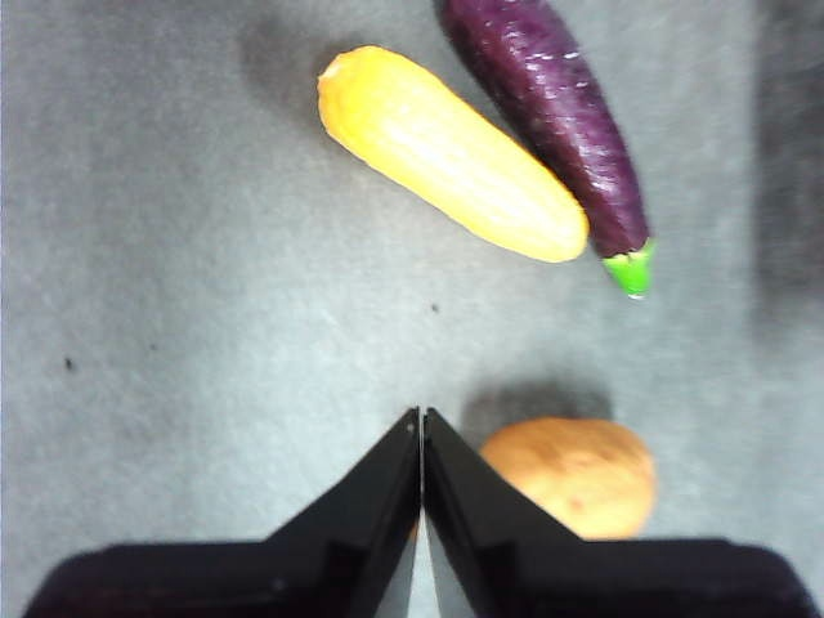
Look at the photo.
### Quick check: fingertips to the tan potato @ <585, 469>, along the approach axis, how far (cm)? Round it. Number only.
10

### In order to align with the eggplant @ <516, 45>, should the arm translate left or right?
right

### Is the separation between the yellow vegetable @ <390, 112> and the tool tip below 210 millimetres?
yes

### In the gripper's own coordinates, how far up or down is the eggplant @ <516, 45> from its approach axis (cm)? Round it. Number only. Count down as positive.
-9

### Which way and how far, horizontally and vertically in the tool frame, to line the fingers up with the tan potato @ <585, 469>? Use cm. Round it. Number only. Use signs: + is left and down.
[-7, 8]

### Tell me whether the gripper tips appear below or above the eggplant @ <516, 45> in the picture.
below

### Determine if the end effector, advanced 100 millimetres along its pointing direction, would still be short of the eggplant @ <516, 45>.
yes

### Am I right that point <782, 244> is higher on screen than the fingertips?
yes

